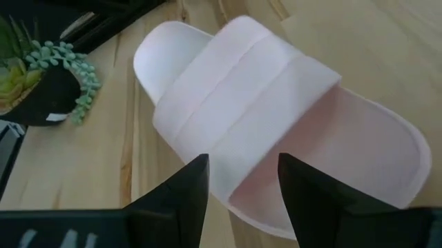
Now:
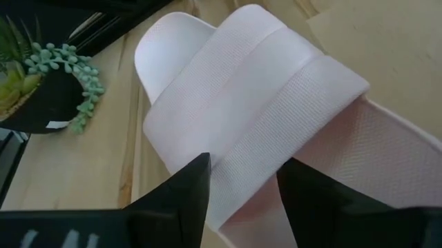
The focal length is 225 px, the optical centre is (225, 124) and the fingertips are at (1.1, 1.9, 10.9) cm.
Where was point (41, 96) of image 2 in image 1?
[43, 89]
